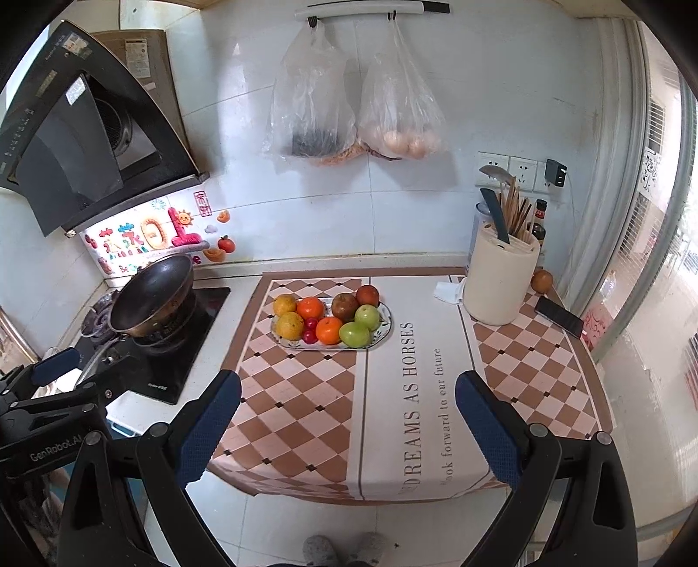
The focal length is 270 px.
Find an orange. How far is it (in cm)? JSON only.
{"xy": [309, 308], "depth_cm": 61.5}
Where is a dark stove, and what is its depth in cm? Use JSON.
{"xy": [165, 373], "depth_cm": 55.8}
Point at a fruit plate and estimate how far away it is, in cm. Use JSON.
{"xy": [386, 322], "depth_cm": 60.1}
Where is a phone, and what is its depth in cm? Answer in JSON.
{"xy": [546, 308], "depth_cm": 58.1}
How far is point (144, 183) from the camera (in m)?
0.521
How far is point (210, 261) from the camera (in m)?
0.816
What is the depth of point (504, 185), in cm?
45.1
